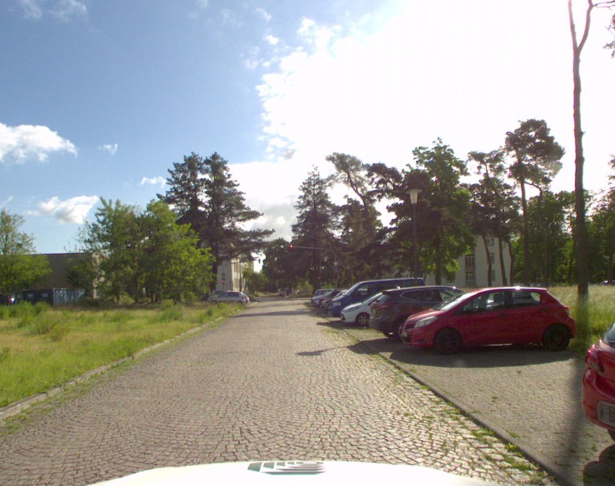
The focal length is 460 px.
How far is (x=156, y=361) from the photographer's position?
10.2 m

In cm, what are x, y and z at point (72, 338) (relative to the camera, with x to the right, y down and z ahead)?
(-818, 328, 1541)

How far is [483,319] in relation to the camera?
35.4 feet

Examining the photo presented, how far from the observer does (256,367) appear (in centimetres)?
904

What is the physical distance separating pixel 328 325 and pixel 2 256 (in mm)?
61027

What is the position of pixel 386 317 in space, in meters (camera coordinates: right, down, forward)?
(2.24, 2.13, 13.38)

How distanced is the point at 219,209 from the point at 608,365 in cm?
6187

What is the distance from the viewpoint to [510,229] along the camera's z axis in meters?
76.3

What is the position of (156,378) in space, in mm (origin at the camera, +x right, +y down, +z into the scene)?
(-2808, 2471, 8215)

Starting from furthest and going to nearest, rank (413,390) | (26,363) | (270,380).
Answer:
(26,363)
(270,380)
(413,390)

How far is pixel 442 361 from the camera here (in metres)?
9.68

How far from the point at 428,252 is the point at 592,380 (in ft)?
223

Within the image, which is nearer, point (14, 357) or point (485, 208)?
point (14, 357)

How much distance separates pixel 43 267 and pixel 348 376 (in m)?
77.0

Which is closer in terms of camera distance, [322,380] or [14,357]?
[322,380]

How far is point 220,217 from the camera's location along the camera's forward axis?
199 ft

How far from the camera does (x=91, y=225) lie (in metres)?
41.6

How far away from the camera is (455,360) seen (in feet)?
32.2

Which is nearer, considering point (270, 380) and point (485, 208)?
point (270, 380)

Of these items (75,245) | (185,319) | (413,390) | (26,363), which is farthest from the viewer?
(75,245)

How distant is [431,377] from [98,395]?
5.47 meters

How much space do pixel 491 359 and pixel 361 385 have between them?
12.8 feet

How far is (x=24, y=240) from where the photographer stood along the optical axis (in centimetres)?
6734
